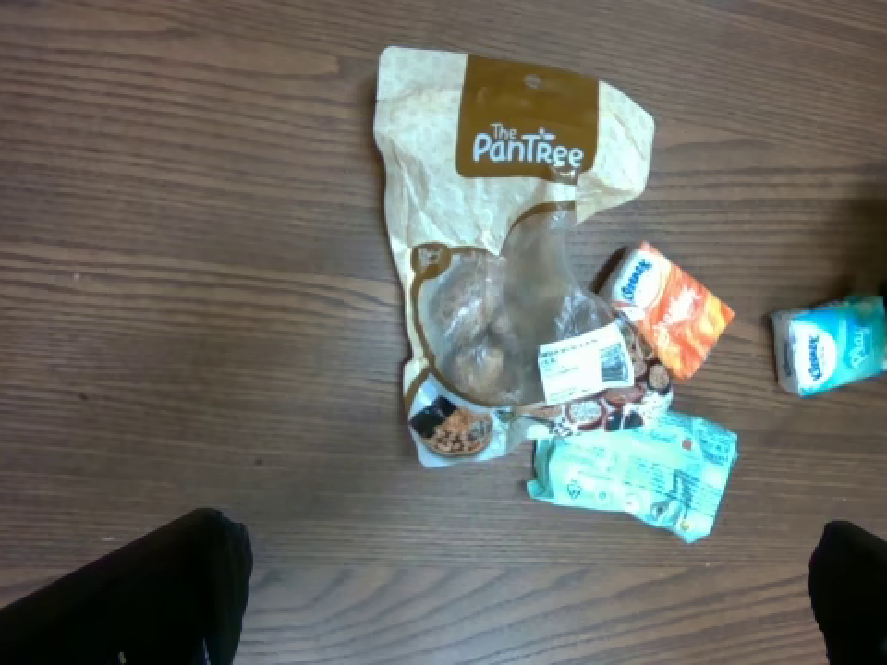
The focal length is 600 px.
[request] Which direction, left or right, in the image should the tan Pantree pouch be carried to place it onto the orange packet at [679, 314]?
[A] right
[B] left
[reply] [A] right
[request] Would the NumPy slice img[:, img.shape[1] // 2:] include the light-green packet at [645, 471]?
[A] no
[B] yes
[reply] [B] yes
[request] Which way do you tap the orange packet at [679, 314], left or right in this view, to open the gap between it and the tan Pantree pouch?
[A] left
[B] right
[reply] [B] right
